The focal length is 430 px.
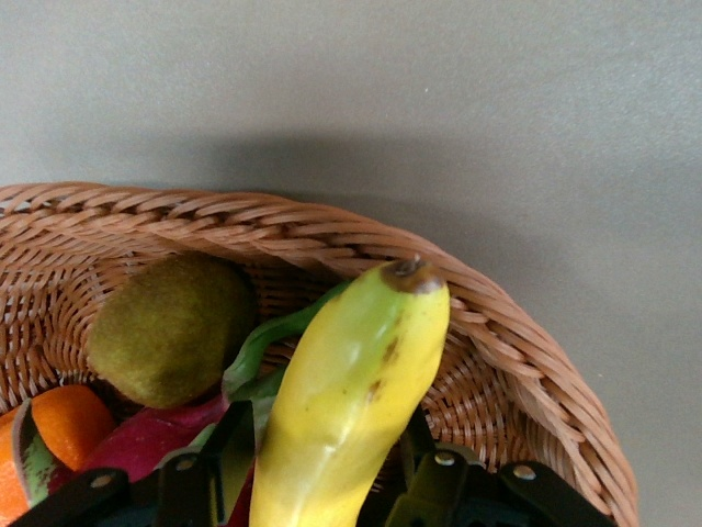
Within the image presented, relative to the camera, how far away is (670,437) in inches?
7.35

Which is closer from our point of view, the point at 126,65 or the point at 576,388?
the point at 576,388

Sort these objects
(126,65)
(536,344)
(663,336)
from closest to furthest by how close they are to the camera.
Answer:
(536,344)
(663,336)
(126,65)

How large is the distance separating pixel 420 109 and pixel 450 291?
0.088 m

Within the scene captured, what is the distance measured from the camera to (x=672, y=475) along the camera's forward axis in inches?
7.54

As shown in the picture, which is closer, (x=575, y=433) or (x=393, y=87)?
(x=575, y=433)

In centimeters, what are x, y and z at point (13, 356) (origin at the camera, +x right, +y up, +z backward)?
(-18.3, -4.9, -22.6)

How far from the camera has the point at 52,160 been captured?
0.767 ft

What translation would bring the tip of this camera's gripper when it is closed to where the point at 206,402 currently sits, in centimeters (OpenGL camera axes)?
(-5.3, 0.0, -2.1)

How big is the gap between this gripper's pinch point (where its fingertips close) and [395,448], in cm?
6.8

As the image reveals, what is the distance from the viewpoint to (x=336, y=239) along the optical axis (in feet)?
0.448

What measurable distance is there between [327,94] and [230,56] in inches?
1.92

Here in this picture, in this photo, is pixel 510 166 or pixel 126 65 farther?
pixel 126 65

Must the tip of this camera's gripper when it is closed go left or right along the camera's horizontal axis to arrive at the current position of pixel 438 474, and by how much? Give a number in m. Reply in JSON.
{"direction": "right", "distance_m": 0.032}

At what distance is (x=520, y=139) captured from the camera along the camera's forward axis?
0.554 feet

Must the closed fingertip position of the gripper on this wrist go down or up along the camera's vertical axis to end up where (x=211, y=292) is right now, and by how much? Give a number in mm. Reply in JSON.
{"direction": "up", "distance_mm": 48}

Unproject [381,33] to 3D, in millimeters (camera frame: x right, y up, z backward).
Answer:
(11, 94, -171)

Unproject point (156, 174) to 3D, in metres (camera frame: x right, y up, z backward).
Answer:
(-0.102, 0.047, -0.218)

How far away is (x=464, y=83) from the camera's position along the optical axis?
0.168m

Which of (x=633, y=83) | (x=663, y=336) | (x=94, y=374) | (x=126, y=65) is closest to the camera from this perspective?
(x=633, y=83)

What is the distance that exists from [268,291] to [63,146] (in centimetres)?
14.2

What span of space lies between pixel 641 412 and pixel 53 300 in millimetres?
298

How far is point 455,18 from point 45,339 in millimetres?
261

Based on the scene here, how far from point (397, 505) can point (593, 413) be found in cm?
7.2

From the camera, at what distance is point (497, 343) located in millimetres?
125

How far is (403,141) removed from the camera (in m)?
0.181

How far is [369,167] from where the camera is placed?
188mm
